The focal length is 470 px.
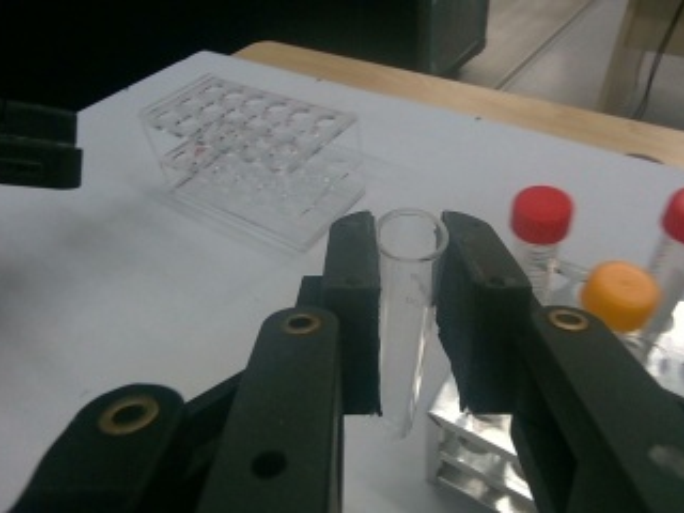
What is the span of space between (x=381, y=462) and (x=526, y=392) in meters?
0.178

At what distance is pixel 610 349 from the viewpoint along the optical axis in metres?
0.064

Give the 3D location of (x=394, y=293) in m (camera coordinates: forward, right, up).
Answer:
(0.097, 0.011, -0.008)

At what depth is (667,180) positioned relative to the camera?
0.357 meters

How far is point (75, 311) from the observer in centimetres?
32.8

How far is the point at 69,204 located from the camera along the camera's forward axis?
0.419 metres

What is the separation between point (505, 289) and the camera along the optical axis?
7.5cm

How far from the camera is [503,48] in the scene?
2.207 metres

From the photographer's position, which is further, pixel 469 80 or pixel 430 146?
pixel 469 80

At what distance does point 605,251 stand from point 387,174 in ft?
0.603

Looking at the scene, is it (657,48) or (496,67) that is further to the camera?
(496,67)

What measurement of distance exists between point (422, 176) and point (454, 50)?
1.644 m

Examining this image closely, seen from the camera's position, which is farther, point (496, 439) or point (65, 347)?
point (65, 347)

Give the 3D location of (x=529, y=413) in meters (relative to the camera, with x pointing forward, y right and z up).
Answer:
(0.075, 0.031, -0.026)

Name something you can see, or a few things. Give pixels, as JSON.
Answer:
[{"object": "uncapped clear plastic test tube", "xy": [407, 321]}, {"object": "perforated metal rack", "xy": [477, 449]}]

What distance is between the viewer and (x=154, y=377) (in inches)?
11.20

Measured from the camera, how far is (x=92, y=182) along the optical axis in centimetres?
44.0

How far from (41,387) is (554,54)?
2414mm
